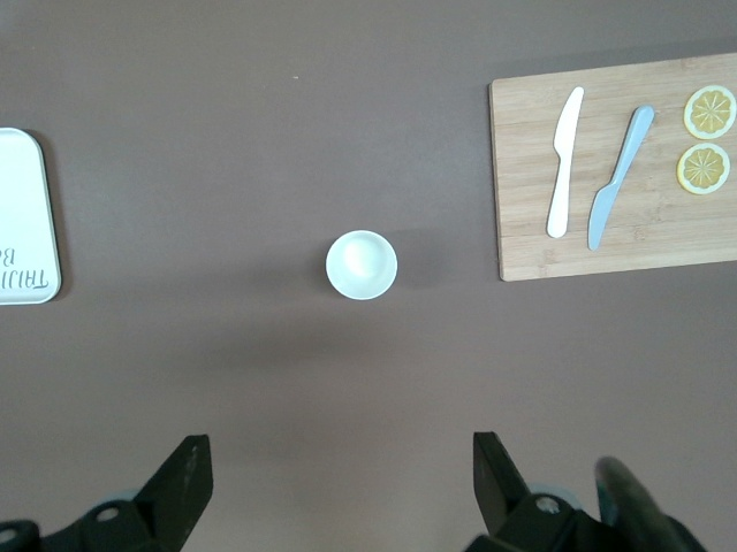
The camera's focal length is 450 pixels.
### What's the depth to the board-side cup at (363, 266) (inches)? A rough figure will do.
21in

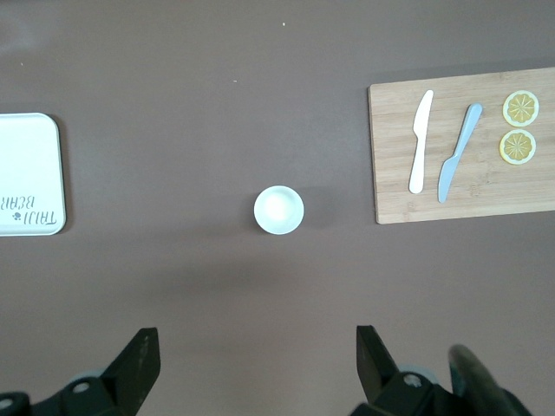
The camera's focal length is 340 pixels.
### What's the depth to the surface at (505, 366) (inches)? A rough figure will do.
24in

